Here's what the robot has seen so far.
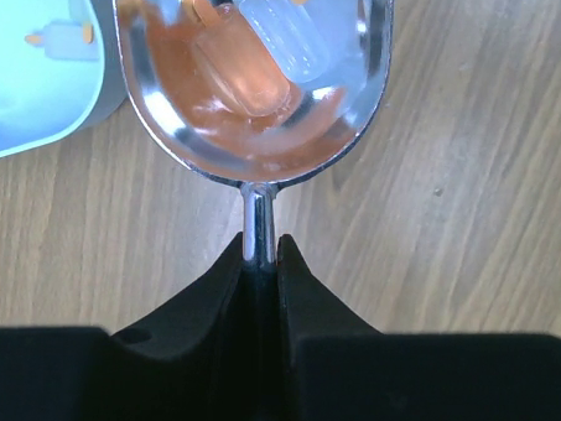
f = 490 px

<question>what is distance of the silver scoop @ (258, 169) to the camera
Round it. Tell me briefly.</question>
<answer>Approximately 0.11 m.</answer>
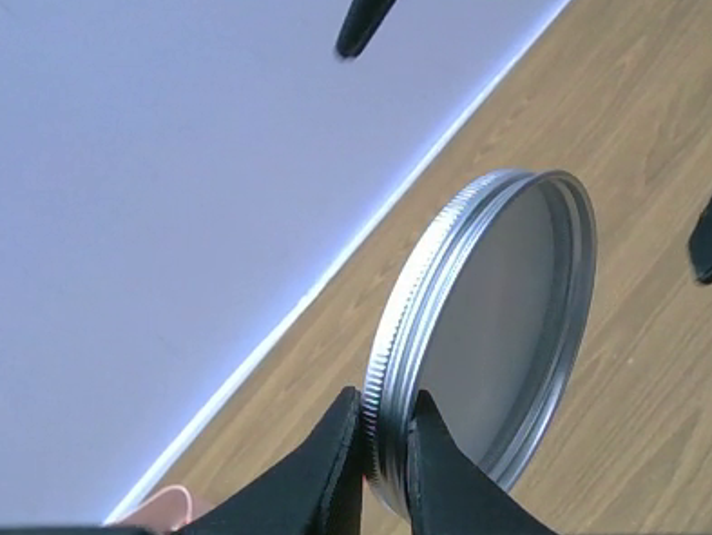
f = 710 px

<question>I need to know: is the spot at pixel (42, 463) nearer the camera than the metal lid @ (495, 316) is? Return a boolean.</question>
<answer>False</answer>
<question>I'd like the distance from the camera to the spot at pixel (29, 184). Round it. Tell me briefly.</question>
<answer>Maybe 0.57 m.</answer>
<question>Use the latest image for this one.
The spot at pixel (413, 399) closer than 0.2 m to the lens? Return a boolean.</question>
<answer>True</answer>
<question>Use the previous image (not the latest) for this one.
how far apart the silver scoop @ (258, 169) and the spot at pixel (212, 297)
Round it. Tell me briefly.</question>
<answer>Roughly 0.03 m in a straight line.</answer>
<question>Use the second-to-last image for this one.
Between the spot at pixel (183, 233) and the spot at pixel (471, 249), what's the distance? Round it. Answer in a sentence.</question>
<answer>I'd say 0.14 m.</answer>
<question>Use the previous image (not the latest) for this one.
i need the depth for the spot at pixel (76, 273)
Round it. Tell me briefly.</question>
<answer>Estimated at 0.27 m.</answer>
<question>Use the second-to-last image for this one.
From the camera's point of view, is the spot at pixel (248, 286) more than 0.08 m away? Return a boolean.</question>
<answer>True</answer>
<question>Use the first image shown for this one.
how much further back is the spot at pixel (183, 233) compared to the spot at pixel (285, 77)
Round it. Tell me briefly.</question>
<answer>Something like 0.15 m.</answer>
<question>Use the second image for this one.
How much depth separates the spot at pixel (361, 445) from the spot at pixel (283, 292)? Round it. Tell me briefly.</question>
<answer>By about 0.57 m.</answer>
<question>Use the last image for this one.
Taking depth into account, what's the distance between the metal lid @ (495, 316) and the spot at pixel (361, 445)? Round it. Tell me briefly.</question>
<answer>approx 0.07 m</answer>
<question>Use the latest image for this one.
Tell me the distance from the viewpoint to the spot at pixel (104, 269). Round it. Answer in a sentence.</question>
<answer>I'd say 0.61 m.</answer>
